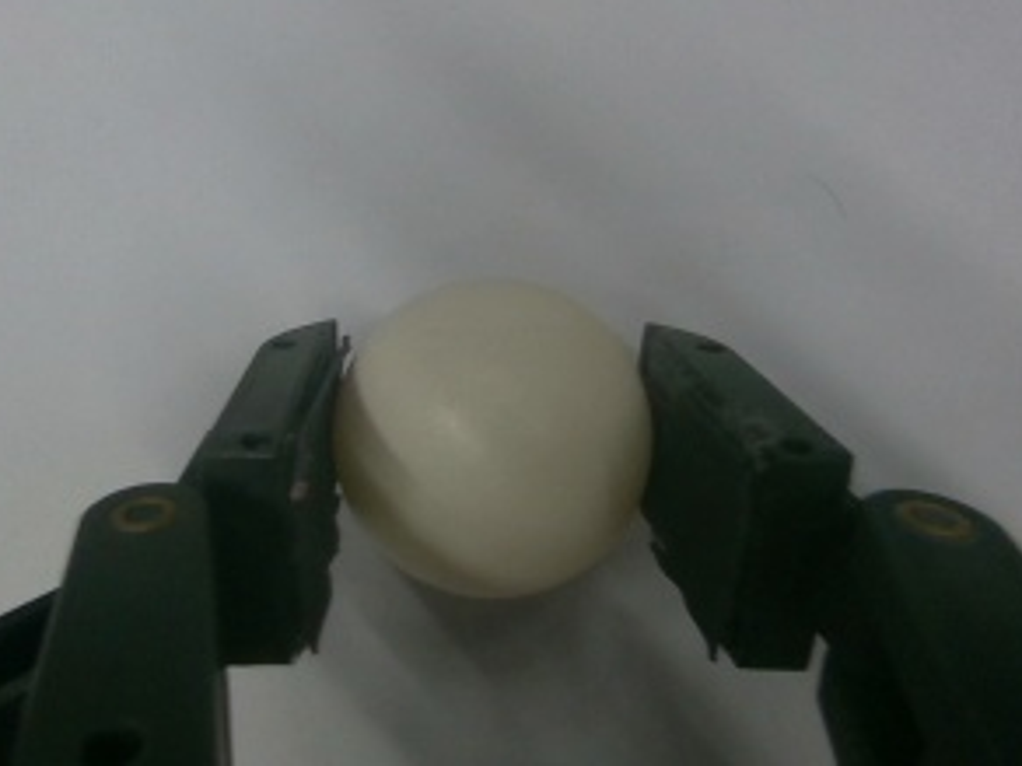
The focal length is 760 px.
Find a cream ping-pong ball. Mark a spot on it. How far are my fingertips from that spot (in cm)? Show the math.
Where the fingertips would meet: at (471, 389), depth ≈ 11.2 cm
Cream ping-pong ball: at (491, 414), depth ≈ 7.8 cm
Ahead = object depth − fingertip depth = 7.8 − 11.2 = -3.4 cm
Right of the fingertips ≈ -0.1 cm
Down from the fingertips ≈ 0.1 cm
Distance = √(ahead² + right² + down²) = √((-3.4)² + (-0.1)² + 0.1²) = 3.4 cm
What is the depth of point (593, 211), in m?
0.13
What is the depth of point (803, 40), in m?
0.14
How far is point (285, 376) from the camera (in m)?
0.08
